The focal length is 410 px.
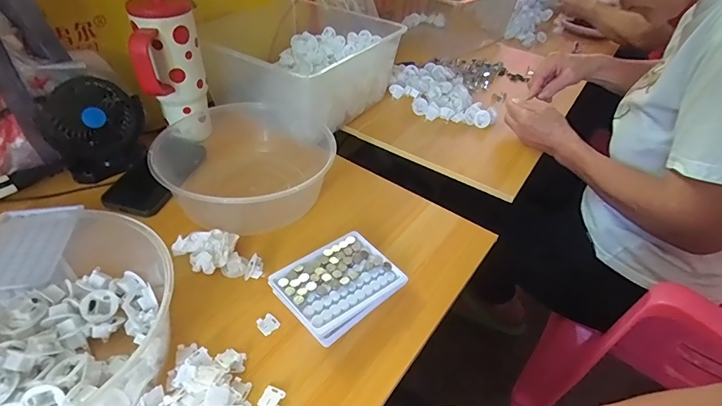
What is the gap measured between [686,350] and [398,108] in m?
0.63

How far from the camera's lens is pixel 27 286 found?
457mm

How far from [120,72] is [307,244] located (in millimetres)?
405

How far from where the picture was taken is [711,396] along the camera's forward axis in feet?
1.14

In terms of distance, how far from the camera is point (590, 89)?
2.723 feet

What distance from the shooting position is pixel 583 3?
4.126 feet

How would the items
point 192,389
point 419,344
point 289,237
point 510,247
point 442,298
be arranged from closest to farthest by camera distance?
point 192,389 < point 419,344 < point 442,298 < point 289,237 < point 510,247

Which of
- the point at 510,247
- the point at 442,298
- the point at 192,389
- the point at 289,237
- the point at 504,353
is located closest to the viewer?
the point at 192,389

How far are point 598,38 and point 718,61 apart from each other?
106.1 centimetres

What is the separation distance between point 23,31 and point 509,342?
1129 mm

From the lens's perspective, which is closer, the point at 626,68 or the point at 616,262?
the point at 616,262

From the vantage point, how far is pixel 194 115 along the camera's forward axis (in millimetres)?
663

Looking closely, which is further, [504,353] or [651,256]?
[504,353]

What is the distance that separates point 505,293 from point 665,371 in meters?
0.39

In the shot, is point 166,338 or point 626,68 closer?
point 166,338

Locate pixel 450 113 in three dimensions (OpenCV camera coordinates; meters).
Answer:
(0.173, -0.174, 0.786)

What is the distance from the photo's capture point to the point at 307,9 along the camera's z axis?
879 millimetres

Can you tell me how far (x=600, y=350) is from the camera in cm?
72.1

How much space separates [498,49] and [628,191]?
0.72 m

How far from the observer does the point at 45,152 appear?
563 millimetres

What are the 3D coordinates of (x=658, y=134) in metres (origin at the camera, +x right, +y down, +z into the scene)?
(0.412, -0.095, 0.563)

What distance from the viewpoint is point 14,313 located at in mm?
394

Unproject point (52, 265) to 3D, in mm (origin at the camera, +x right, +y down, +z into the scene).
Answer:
(-356, 72, 468)
